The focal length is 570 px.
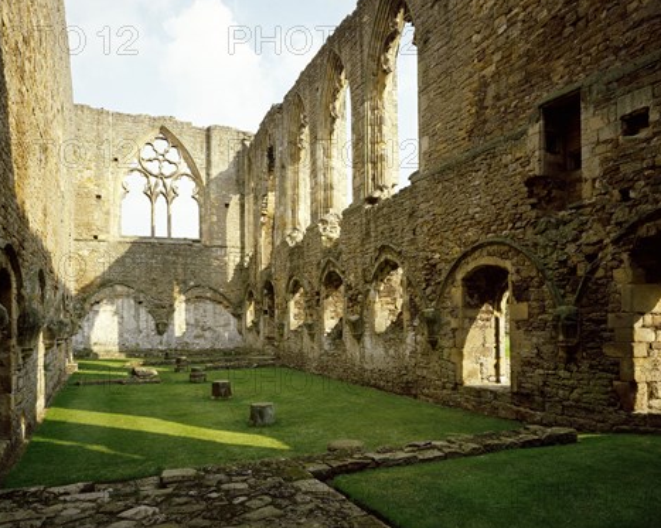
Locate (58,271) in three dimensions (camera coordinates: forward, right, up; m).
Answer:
(14.77, -6.83, -0.17)

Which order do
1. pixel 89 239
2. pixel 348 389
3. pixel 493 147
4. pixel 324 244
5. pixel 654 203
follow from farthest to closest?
pixel 89 239, pixel 324 244, pixel 348 389, pixel 493 147, pixel 654 203

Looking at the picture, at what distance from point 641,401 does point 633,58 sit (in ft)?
13.5

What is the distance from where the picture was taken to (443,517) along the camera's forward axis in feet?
13.3

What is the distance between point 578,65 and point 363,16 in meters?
7.41

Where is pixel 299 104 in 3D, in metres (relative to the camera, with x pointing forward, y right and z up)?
(18.91, -1.03, 5.36)

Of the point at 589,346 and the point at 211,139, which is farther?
the point at 211,139

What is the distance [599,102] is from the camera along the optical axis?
693 centimetres

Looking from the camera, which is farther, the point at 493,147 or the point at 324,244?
the point at 324,244

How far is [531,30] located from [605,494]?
681cm

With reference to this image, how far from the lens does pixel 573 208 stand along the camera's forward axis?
7.30 metres

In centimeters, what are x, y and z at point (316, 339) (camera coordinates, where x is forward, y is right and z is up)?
(1558, -37, -204)

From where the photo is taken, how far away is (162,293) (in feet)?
79.8

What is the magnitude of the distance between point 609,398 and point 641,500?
2.68 m

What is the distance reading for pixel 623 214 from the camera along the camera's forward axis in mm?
6544

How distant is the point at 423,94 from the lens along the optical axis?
1131cm

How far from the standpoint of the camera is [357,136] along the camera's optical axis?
13.7 metres

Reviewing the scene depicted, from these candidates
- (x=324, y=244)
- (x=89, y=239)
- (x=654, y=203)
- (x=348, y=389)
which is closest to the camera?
(x=654, y=203)

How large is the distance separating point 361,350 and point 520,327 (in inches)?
214

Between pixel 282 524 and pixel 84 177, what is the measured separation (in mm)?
23158

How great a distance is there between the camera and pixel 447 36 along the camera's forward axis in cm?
1055

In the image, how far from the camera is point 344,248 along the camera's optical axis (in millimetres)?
14102

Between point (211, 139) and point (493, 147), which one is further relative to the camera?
point (211, 139)
